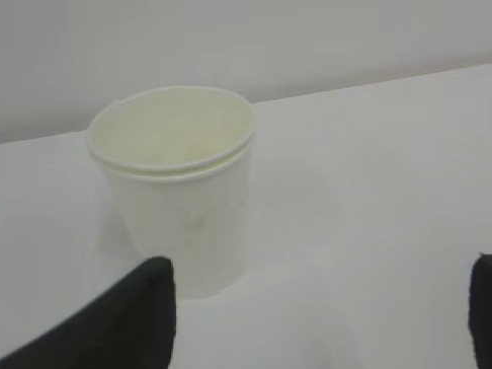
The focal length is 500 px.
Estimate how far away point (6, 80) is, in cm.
37.3
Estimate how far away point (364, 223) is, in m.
0.298
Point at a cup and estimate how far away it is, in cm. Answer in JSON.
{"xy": [177, 190], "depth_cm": 20.1}
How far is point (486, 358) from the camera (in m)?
0.110
